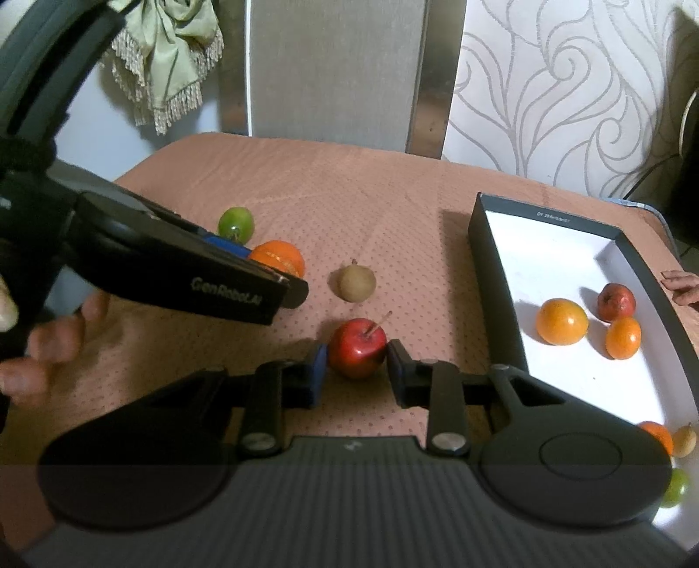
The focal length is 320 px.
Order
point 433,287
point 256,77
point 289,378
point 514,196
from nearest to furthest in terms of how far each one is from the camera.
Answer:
point 289,378
point 433,287
point 514,196
point 256,77

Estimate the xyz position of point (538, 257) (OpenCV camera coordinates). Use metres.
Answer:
(0.170, -0.011, 0.265)

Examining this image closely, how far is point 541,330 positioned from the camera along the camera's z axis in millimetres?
183

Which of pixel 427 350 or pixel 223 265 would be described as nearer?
pixel 223 265

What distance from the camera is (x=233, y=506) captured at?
37mm

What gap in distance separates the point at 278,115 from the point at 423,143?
249mm

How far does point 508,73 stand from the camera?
41.9 centimetres

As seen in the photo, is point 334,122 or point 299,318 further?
point 334,122

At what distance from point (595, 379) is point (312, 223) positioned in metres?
0.26

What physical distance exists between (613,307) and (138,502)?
11.33 inches

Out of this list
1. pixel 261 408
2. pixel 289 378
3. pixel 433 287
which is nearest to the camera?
pixel 261 408

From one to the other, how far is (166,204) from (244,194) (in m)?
0.09

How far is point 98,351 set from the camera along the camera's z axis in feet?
0.51

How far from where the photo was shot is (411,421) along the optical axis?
0.15 metres

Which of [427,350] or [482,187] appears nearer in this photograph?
[427,350]

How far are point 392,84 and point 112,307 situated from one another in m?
0.46

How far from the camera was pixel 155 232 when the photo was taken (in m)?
0.08

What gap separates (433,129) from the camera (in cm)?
45.7

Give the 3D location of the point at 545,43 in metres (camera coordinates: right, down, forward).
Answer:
(0.313, -0.370, 0.363)

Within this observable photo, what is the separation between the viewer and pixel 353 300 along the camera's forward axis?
0.20m

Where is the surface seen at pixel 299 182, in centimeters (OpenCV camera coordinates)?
(-5.9, -9.2, 33.6)

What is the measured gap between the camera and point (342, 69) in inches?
17.03

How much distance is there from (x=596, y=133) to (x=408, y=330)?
0.55m
